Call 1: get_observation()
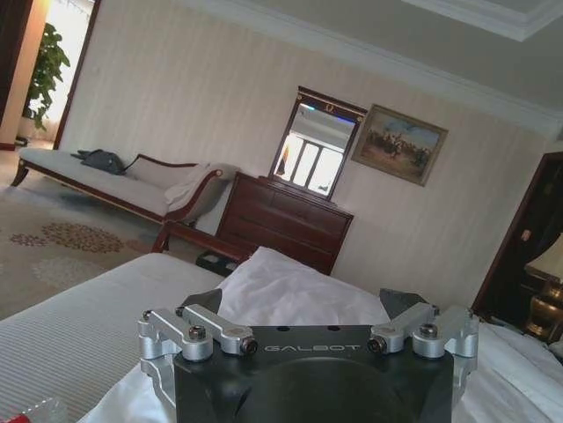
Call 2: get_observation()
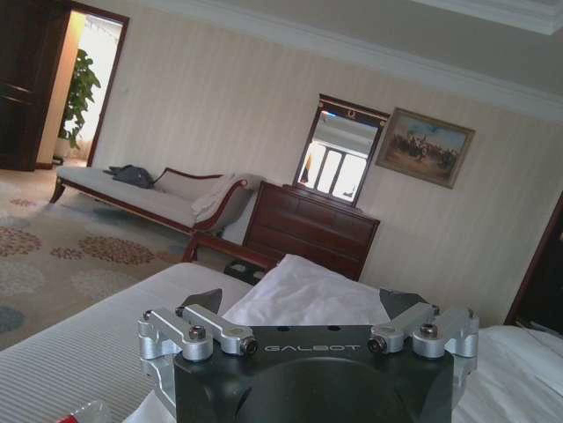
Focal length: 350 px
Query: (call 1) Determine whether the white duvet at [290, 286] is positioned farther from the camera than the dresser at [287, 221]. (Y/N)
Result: N
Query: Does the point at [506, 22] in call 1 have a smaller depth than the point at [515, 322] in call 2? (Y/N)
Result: Y
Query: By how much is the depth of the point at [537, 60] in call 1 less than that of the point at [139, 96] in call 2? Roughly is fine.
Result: 4 feet
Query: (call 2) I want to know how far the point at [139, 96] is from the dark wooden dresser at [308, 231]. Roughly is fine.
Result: 8 feet
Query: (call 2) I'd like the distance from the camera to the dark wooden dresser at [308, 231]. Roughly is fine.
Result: 11 feet
